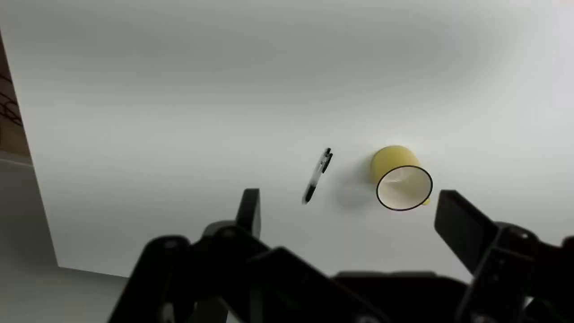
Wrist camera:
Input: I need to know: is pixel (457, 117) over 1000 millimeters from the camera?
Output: no
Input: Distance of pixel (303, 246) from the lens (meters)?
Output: Approximately 0.773 meters.
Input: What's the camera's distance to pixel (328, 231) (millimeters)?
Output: 746 millimeters.
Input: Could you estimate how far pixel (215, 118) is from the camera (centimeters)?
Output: Close to 60.6 centimeters.
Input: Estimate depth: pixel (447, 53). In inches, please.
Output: 21.0 inches from the camera.
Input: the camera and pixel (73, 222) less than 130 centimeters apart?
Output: yes
